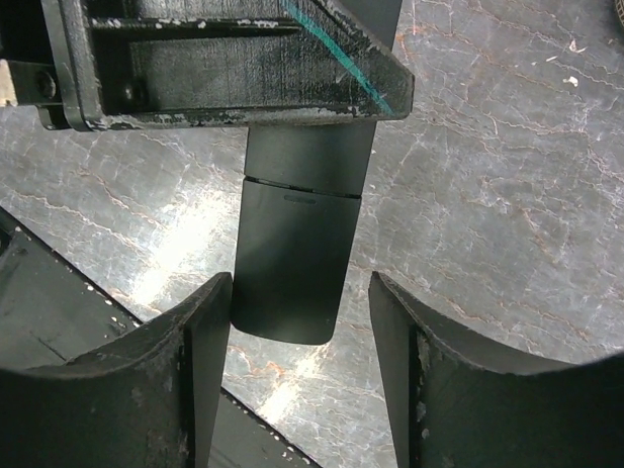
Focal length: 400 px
(1) Camera distance of point [416, 191]?
Solution: 11.8 inches
(2) So how much further back is point [587, 236] than point [296, 301], then?
Solution: 6.4 inches
(3) Which is farther from the spot the photo was taken from, point [16, 382] or point [197, 239]?
Solution: Point [197, 239]
(4) Let me know whether point [510, 355] is farther from the camera than 6 inches. Yes or no?
Solution: No
(5) Estimate the distance between the camera and point [408, 208].
Solution: 11.8 inches
